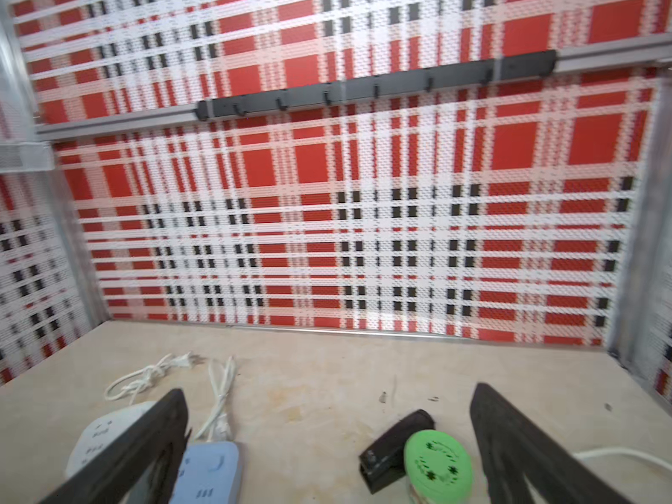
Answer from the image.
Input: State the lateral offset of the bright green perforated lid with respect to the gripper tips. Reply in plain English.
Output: 0.122 m right.
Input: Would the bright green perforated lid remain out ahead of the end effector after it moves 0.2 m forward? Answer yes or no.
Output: No
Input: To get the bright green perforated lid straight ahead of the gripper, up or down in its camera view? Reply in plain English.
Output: It has to go down to point at the bright green perforated lid.
